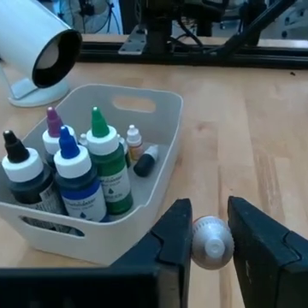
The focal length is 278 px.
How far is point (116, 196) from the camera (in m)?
0.280
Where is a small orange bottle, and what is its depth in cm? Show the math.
Pixel: (210, 241)
Endpoints: (213, 216), (213, 269)
Span in the image = 269 − 216 = 53 px
Physical span ≈ 1.8 cm
Depth = focal length × physical span ÷ span in the image = 278 × 1.8 ÷ 53 = 9.4 cm
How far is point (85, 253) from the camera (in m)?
0.254
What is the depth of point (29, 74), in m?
0.414
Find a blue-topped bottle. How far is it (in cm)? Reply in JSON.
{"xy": [76, 174], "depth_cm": 22.8}
